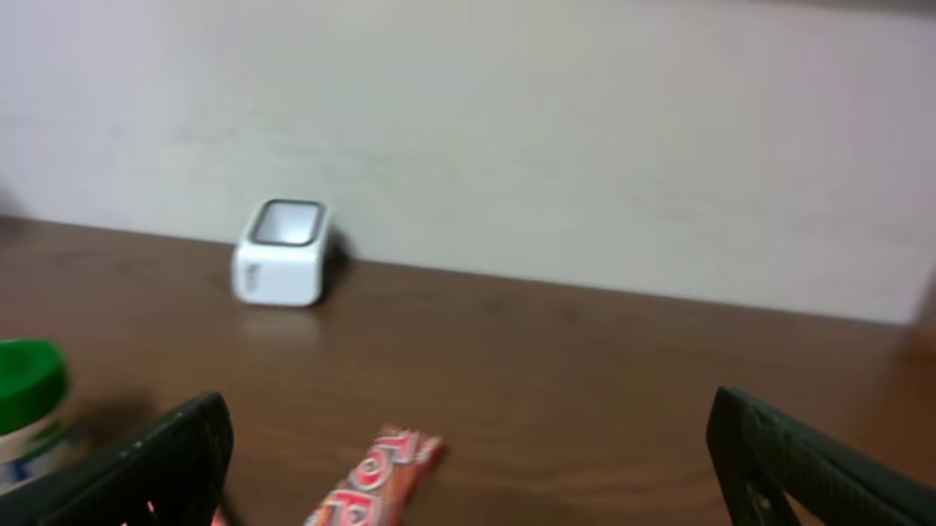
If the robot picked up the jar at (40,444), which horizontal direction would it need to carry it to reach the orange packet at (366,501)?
Right.
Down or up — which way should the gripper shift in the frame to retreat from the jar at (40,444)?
Up.
